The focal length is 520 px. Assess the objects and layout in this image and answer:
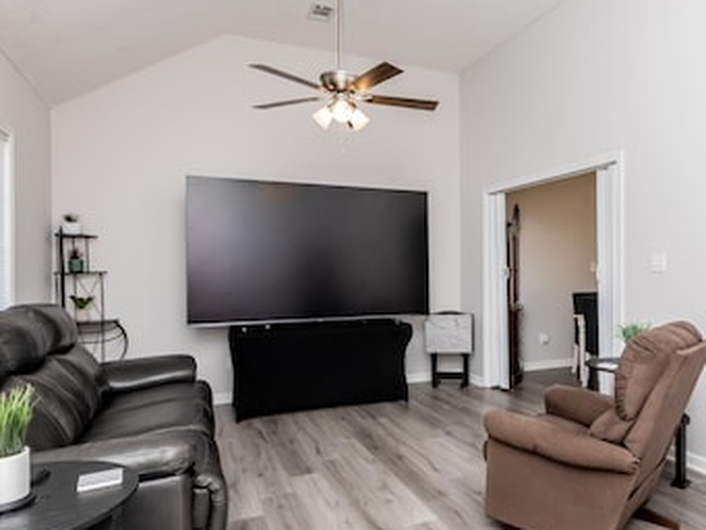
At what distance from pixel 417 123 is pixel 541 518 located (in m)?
4.48

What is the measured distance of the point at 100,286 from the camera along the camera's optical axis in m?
4.95

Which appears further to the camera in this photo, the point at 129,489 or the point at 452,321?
the point at 452,321

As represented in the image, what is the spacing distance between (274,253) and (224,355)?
1125mm

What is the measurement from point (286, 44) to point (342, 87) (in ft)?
8.41

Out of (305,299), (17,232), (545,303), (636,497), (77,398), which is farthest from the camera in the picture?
(545,303)

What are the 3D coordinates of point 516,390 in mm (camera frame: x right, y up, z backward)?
(1752, -1320, -5171)

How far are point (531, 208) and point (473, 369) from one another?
218 cm

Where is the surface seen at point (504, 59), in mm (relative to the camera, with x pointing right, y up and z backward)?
(1525, 2011, -4981)

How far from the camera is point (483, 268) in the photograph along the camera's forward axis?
5308 mm

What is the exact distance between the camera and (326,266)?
5005 mm

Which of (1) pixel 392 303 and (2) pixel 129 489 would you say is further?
(1) pixel 392 303

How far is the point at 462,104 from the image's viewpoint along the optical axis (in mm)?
5809

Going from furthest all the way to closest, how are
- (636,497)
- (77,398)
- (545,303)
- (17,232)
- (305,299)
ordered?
(545,303), (305,299), (17,232), (77,398), (636,497)

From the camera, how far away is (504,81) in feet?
16.3

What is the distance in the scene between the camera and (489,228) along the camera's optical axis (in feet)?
17.2

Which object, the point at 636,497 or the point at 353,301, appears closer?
the point at 636,497

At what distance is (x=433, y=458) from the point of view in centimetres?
337

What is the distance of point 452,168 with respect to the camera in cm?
586

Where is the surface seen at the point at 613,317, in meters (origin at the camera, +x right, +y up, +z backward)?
(1.92, -0.39, -3.48)

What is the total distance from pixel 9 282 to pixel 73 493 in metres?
2.78

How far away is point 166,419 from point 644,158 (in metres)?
3.30

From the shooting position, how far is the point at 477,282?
213 inches
